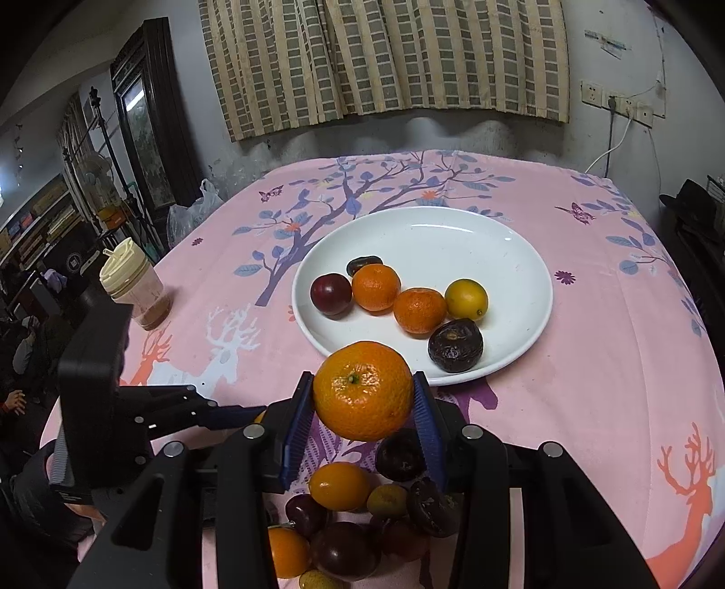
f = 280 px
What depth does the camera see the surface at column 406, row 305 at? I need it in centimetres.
22.4cm from the camera.
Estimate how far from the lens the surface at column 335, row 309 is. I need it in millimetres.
Roughly 254mm from the viewpoint.
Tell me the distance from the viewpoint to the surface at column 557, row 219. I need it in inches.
About 13.2in.
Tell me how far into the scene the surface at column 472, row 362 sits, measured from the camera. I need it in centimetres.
Approximately 19.1cm.
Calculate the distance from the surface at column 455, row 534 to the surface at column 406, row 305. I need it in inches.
About 7.0in, straight-line.
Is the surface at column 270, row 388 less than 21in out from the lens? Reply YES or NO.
YES
